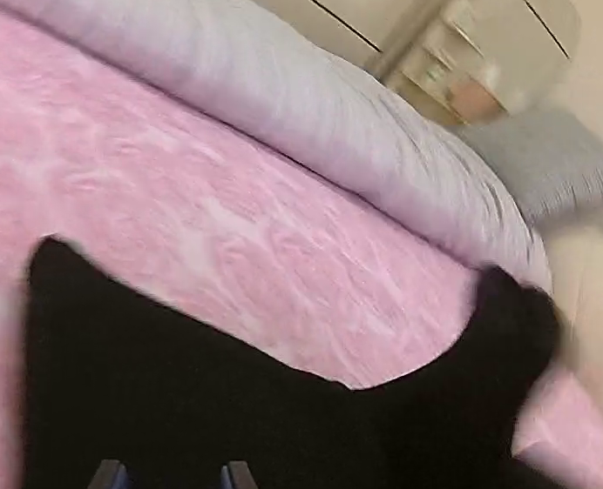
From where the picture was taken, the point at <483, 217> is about 1.243 meters away.
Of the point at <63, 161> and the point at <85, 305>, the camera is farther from the point at <63, 161>.
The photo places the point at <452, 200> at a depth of 1.186 meters.
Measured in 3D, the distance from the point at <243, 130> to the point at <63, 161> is 0.443 meters.
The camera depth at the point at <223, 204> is 0.664 meters.
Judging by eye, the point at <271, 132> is 0.931 meters from the camera.
